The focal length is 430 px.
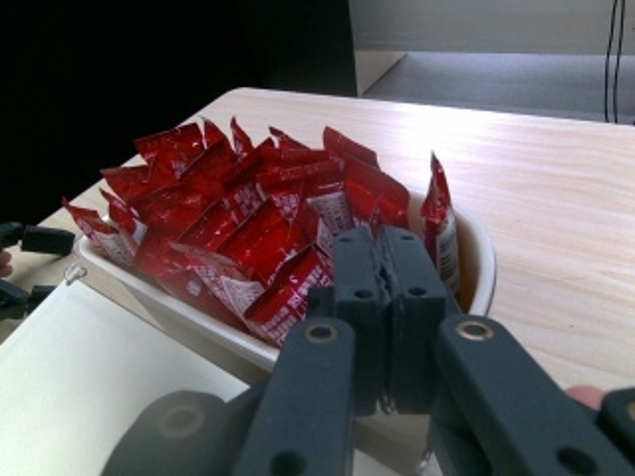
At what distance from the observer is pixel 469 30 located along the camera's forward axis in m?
1.45

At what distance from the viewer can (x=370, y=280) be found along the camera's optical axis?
85 mm

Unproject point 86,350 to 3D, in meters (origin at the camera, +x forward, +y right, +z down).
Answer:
(0.160, -0.084, 0.041)

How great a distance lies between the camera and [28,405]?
0.501 feet

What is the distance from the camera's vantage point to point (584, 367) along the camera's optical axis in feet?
0.73

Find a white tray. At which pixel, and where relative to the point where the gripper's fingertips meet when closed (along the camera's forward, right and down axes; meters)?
[473,260], offset (0.016, 0.033, 0.000)

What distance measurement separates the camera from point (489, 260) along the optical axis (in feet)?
0.39

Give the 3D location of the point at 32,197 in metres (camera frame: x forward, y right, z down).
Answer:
(1.201, -0.773, -0.111)

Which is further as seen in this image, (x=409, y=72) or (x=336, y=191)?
(x=409, y=72)

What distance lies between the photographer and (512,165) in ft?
1.18

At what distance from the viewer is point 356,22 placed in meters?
1.69

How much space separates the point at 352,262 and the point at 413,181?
30.3 centimetres

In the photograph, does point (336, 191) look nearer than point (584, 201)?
Yes

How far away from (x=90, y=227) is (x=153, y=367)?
6.2 centimetres

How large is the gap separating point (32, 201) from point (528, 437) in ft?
4.62

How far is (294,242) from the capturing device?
0.13 m

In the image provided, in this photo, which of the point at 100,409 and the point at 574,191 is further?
the point at 574,191

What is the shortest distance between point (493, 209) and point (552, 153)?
0.09m
